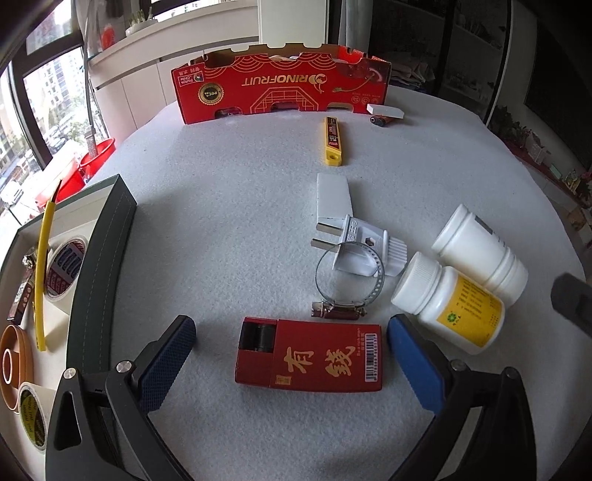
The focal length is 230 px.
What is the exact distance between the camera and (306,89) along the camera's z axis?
0.242m

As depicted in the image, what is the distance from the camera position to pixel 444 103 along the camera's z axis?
14.75 inches

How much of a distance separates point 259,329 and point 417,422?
3.88 inches

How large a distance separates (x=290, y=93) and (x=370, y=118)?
4.37 inches

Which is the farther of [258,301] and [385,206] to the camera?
[385,206]

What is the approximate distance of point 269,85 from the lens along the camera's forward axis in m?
0.233

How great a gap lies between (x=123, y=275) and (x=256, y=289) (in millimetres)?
98

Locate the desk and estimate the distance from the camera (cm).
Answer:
(222, 222), 15.3 cm

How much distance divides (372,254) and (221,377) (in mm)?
99

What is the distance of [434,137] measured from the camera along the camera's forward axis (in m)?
0.248

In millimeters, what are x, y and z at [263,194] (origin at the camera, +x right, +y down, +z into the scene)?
(-21, -44, 169)

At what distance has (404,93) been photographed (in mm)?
371

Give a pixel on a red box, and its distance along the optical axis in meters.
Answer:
(311,355), 0.094 meters

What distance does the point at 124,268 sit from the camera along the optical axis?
13.1cm

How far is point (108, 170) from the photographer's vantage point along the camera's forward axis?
0.212m

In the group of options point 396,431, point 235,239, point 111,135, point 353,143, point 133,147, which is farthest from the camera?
point 111,135

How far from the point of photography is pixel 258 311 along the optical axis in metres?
0.117

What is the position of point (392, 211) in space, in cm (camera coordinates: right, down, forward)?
(7.8, -3.2, 16.0)

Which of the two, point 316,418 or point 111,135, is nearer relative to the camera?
point 316,418
